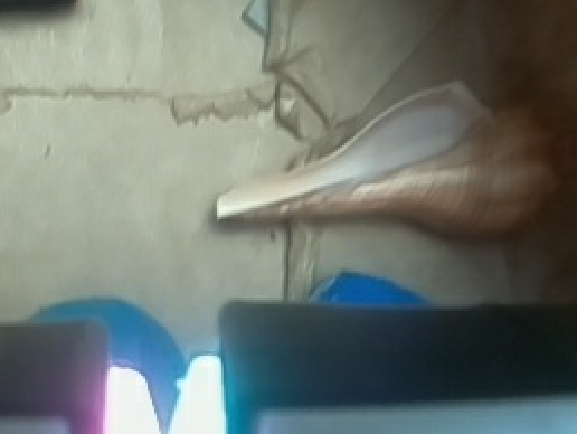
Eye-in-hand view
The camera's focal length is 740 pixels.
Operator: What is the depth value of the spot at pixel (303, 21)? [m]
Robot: 0.19 m.
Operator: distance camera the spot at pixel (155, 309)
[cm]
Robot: 18 cm.
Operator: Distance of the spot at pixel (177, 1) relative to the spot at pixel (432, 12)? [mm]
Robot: 68 mm.
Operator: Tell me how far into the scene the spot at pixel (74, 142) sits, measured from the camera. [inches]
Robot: 7 in.
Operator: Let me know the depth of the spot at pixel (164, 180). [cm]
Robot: 18 cm.
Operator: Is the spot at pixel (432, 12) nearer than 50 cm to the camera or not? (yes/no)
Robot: Yes.
